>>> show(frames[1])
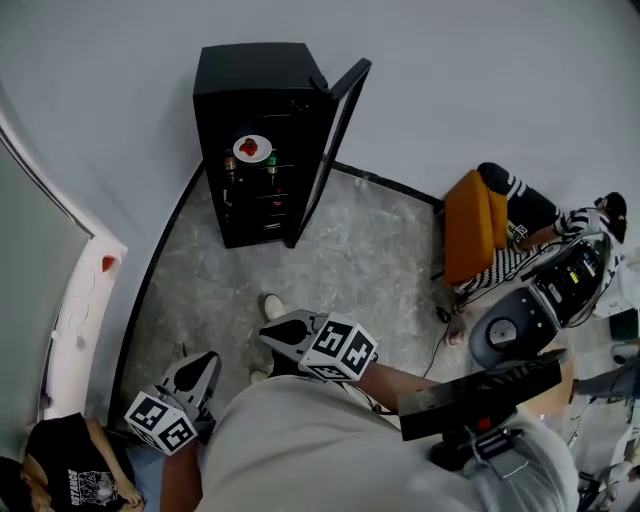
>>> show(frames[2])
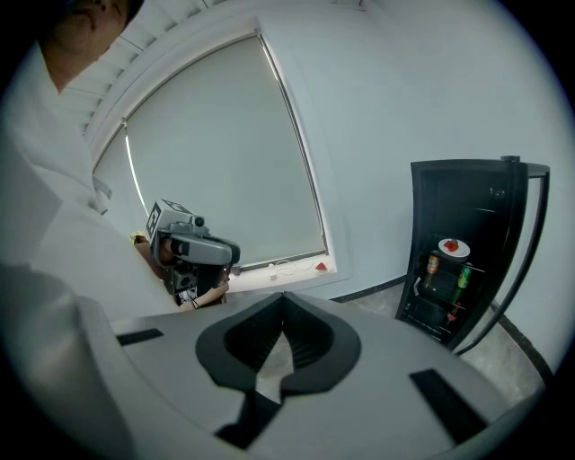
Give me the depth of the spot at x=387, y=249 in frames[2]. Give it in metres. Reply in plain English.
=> Approximately 0.92 metres.
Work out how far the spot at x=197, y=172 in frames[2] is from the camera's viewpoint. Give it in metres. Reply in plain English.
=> Somewhere near 0.88 metres.
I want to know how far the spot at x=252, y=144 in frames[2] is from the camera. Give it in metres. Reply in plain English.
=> The spot at x=252, y=144 in frames[2] sits about 0.82 metres away.
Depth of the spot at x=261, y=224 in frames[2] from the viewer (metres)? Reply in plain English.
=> The camera is 1.02 metres from the spot at x=261, y=224 in frames[2].
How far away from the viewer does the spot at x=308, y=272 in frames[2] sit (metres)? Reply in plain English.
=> The depth is 1.03 metres.
